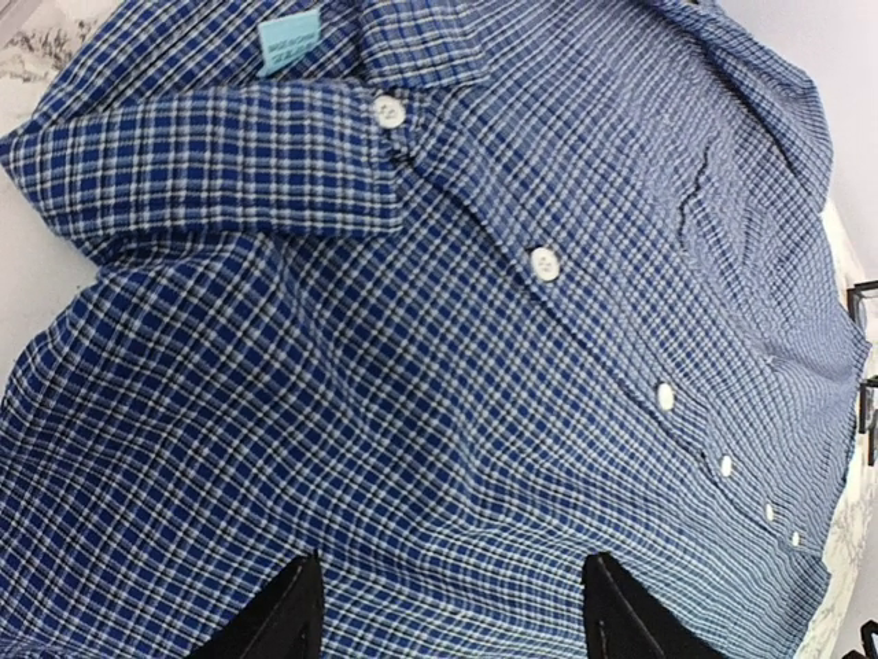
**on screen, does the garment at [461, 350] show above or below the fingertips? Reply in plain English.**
In the shot, the garment at [461, 350] is above the fingertips.

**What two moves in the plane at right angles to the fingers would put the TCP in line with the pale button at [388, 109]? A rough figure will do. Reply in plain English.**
Correction is 2 cm left and 10 cm up.

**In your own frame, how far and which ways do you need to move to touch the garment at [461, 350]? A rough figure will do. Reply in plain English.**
It's 0 cm right, 2 cm up and 8 cm forward.

